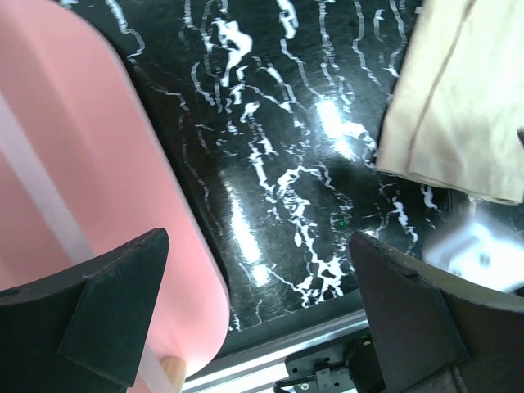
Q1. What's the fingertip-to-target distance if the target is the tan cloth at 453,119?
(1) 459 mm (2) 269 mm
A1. (2) 269 mm

